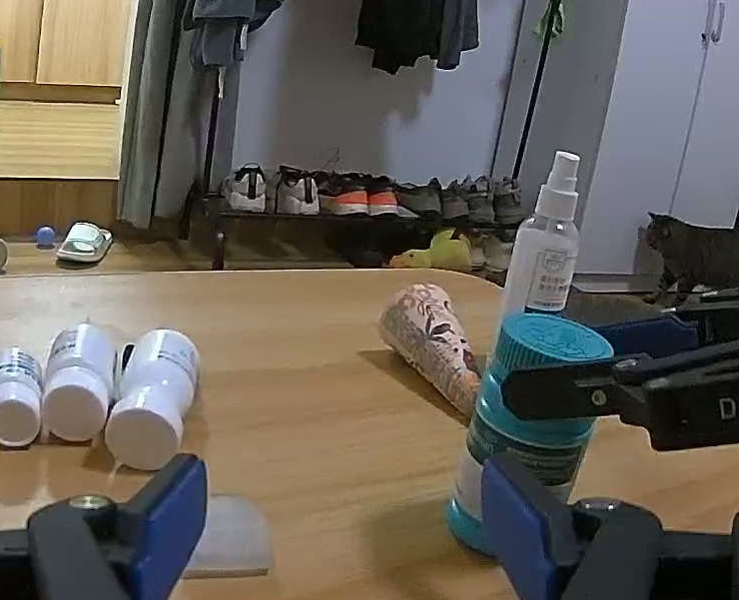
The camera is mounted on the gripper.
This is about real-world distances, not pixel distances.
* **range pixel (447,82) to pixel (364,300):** 198 centimeters
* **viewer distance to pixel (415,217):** 217 centimeters
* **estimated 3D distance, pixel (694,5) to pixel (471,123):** 85 centimeters
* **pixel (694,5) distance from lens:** 204 centimeters
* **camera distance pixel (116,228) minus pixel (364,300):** 157 centimeters
